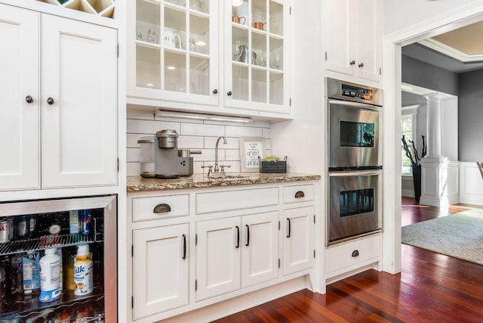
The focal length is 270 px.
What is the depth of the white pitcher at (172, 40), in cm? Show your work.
Opposite edges: (163, 39), (181, 39)
Actual size ≈ 12.9 cm
Size in pixels = 181 − 163 = 18 px
Depth = focal length × actual size / size in pixels = 270 × 12.9 / 18 = 193.5 cm
